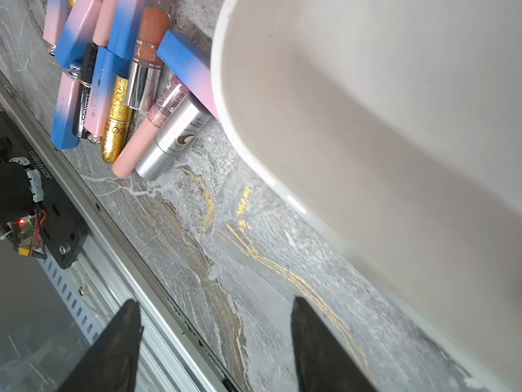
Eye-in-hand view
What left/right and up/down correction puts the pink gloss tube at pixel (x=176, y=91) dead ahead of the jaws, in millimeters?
left 33, up 35

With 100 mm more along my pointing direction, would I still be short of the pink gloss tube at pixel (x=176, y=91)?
yes

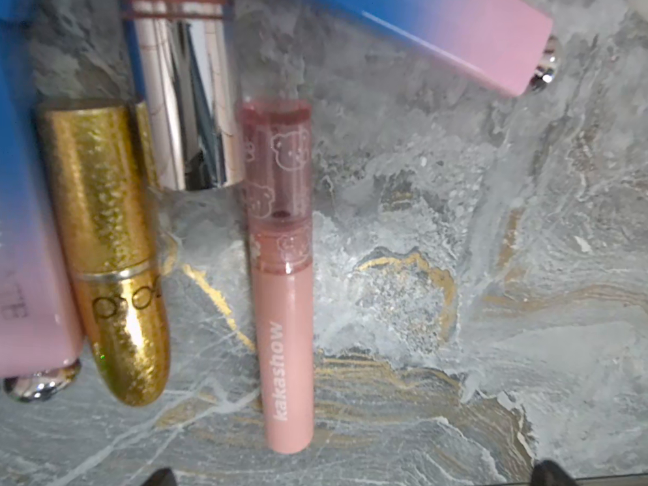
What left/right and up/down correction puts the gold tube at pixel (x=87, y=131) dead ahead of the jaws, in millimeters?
left 55, up 65

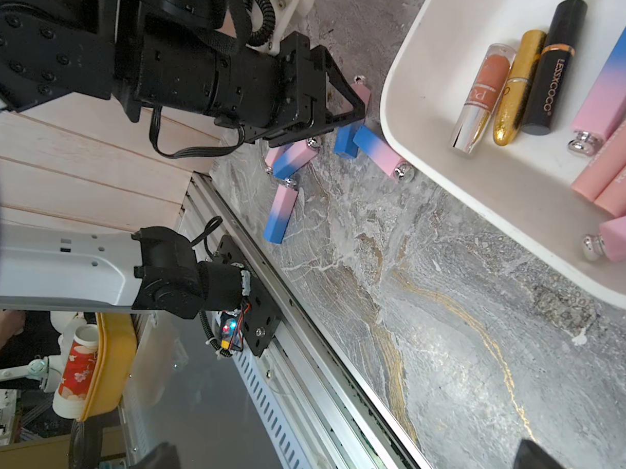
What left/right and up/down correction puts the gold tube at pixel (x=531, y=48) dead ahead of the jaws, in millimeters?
right 126, up 108

